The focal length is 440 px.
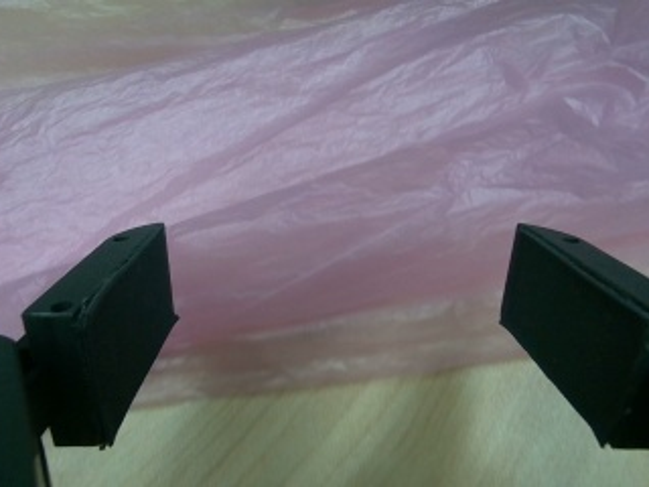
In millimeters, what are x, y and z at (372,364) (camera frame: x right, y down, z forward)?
(13, 32, 118)

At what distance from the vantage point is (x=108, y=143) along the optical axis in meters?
0.15

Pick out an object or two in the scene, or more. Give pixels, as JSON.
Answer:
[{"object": "crinkled bag", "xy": [329, 151]}]

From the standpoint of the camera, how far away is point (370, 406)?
0.11m

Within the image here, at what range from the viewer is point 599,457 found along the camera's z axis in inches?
4.31

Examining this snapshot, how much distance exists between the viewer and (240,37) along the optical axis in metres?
0.18

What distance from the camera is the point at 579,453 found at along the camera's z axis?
0.360 feet

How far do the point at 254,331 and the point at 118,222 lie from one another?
0.06 m

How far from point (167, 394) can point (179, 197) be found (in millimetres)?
62

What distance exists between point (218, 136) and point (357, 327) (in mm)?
83

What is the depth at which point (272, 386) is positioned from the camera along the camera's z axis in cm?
11.4

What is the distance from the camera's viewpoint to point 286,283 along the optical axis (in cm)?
12.8

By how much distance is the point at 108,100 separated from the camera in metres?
0.16

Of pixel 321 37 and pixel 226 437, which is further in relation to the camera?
pixel 321 37

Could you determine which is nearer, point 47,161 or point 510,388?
point 510,388

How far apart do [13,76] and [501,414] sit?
0.21 metres

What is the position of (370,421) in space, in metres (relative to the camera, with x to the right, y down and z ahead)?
(0.011, 0.045, 0.111)

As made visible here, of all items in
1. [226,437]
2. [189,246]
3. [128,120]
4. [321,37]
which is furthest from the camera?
[321,37]
